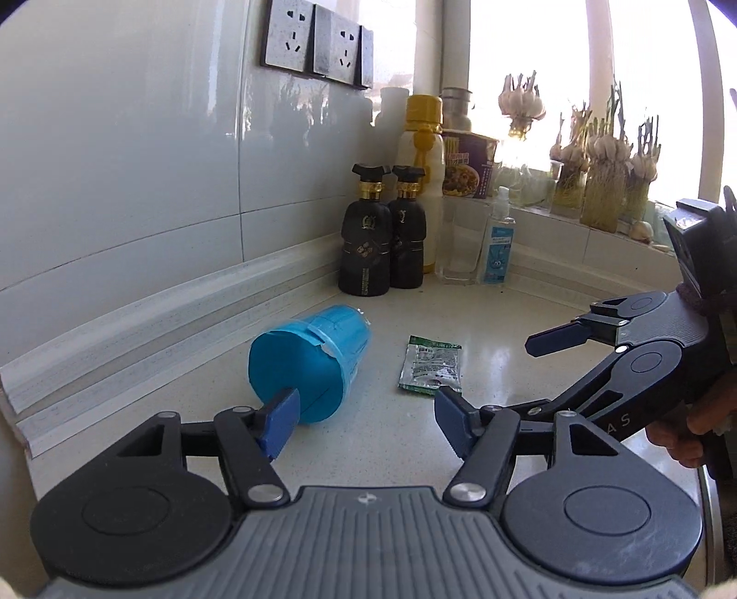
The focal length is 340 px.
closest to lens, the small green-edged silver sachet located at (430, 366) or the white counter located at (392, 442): the white counter
